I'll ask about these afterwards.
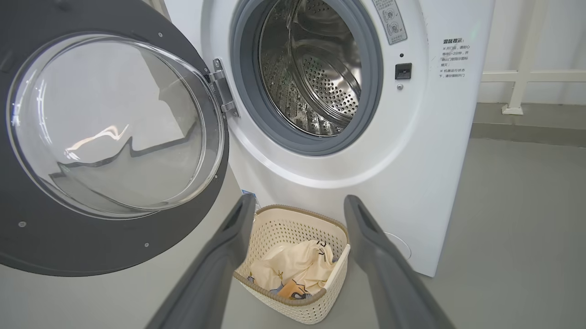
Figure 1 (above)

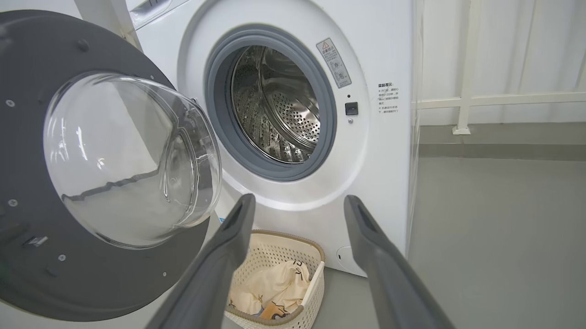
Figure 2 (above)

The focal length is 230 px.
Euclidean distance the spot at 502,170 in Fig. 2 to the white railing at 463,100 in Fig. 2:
0.333 m
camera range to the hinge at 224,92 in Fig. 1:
0.518 m
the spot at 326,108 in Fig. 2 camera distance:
0.404 m
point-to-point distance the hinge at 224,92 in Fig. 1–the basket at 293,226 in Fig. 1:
0.390 m
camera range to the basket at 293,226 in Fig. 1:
0.624 m
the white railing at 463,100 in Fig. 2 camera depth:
0.970 m
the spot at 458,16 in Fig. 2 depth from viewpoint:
0.872 m
